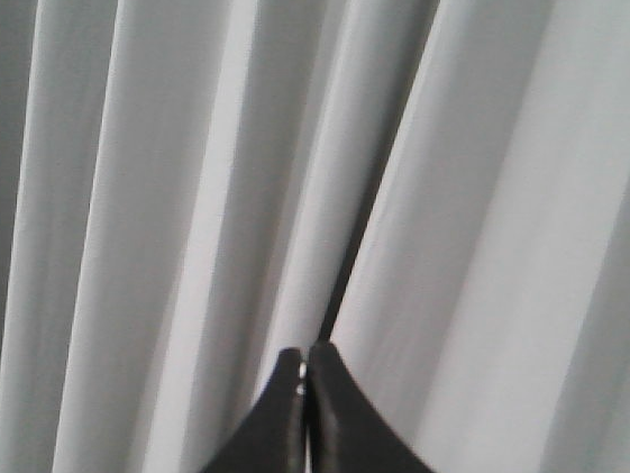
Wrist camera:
* **range to the spot at pixel (533, 314) (centimeters):** 45.6
* **estimated depth of the spot at pixel (162, 379) (centimeters):** 58.9
* **sensor-to-spot at pixel (158, 79) distance (centimeters):** 50.7
* **measured depth of the spot at pixel (62, 96) (centimeters):** 54.8
* **the spot at pixel (573, 282) distance to camera (centimeters):** 43.2
* **farther from viewpoint the spot at pixel (477, 141) vs the spot at pixel (140, 467):** spot at pixel (140, 467)
